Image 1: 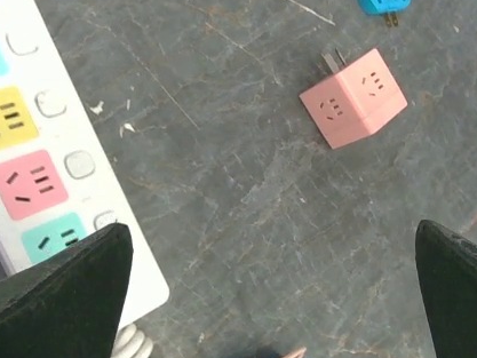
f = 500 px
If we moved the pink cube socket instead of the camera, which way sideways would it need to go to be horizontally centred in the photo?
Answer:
left
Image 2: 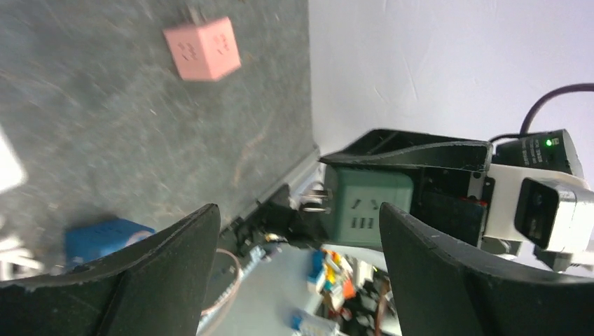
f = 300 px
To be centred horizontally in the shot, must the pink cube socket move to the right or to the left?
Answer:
right
